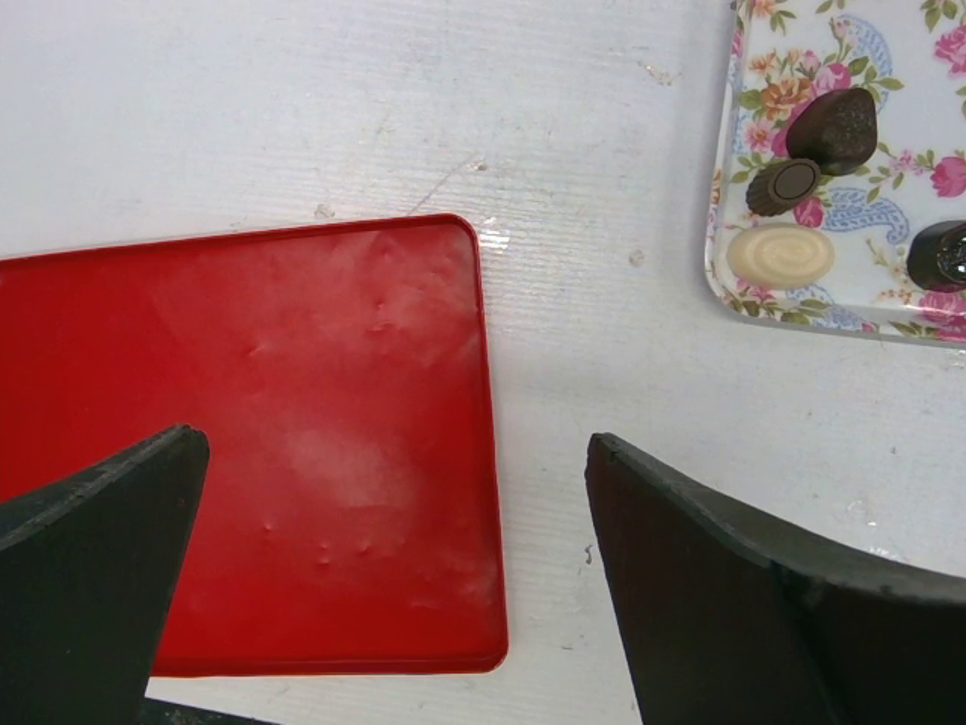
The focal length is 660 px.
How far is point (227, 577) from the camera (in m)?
0.309
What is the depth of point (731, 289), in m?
0.270
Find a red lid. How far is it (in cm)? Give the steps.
Position in the image: (292, 339)
Edge pixels: (207, 238), (244, 672)
Apparent size = sqrt((244 - 207)^2 + (672 - 238)^2) = 436 px
Real size ≈ 20.5 cm
Depth = focal length * real size / apparent size = 660 * 20.5 / 436 = 31.0 cm
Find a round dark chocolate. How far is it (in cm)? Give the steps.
Position in the image: (957, 248)
Edge pixels: (955, 221), (955, 290)
Apparent size = 290 - 221 = 69 px
Real size ≈ 2.6 cm
Depth = focal length * real size / apparent size = 660 * 2.6 / 69 = 24.9 cm
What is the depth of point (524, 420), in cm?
28.9
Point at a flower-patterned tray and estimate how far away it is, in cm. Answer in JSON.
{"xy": [953, 59], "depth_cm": 25.4}
